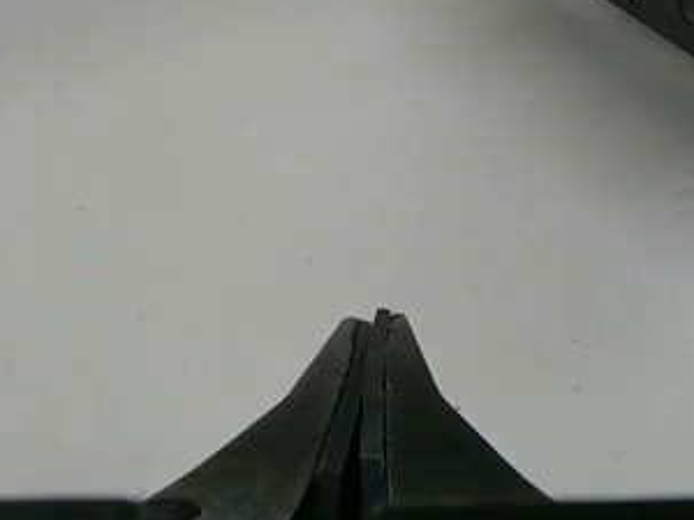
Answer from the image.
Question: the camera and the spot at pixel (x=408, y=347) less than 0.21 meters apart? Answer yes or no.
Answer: Yes

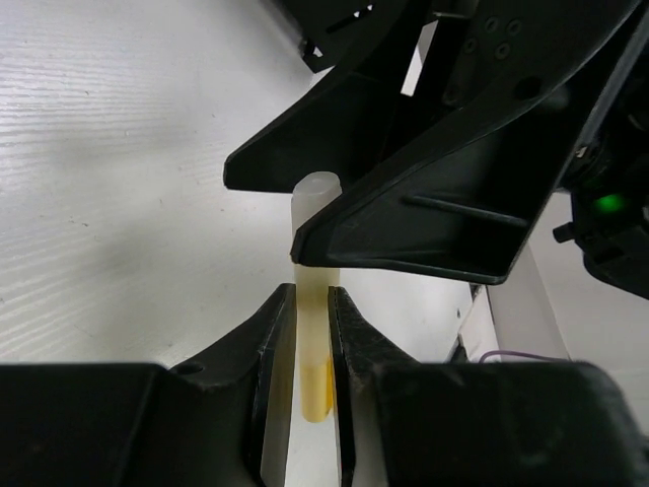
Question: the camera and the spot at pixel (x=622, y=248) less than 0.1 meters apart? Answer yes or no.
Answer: No

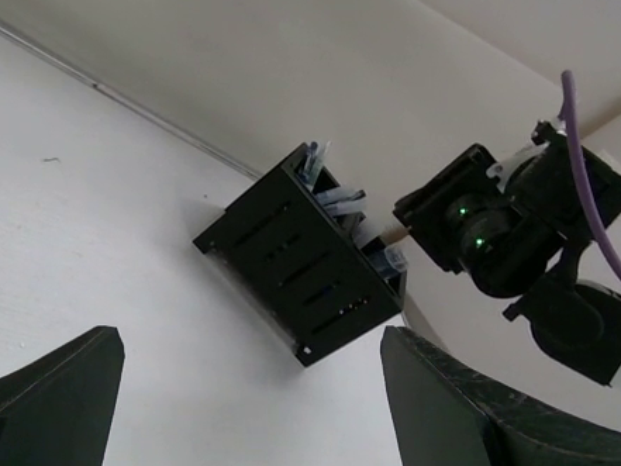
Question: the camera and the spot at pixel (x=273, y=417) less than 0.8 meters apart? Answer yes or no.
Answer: Yes

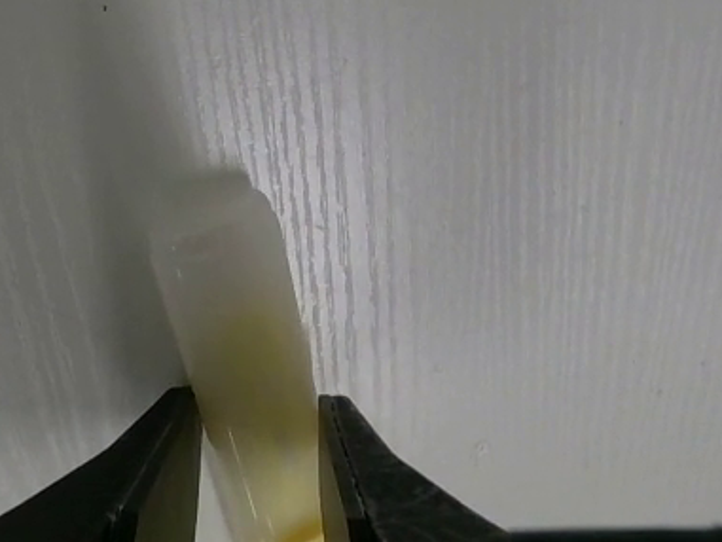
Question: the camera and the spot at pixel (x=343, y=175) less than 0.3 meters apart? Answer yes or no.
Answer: Yes

